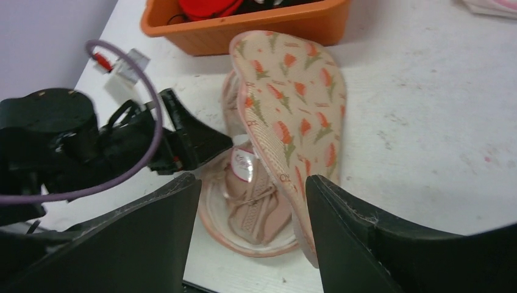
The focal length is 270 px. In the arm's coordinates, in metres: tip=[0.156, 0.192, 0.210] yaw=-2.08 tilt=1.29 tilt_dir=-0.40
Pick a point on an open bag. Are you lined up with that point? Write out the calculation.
Open bag: at (256, 201)
Where the gripper would land if it went straight down: (293, 207)
Gap right in the picture ≈ -0.070 m
Gap up in the picture ≈ 0.026 m
Picture right, in the arm's axes = (cos(yaw), sin(yaw)) = (cos(-2.08), sin(-2.08)) = (-0.487, -0.873)
Picture up, in the arm's axes = (-sin(yaw), cos(yaw)) = (0.873, -0.487)
Move = gap right · picture right + gap up · picture up = -0.070 · (-0.487, -0.873) + 0.026 · (0.873, -0.487) = (0.057, 0.048) m
New position = tip + move = (0.156, 0.192) + (0.057, 0.048) = (0.213, 0.240) m
Distance to move = √(0.057² + 0.048²) = 0.075 m
Lined up (within 0.02 m)? 0.075 ≥ 0.02, so no
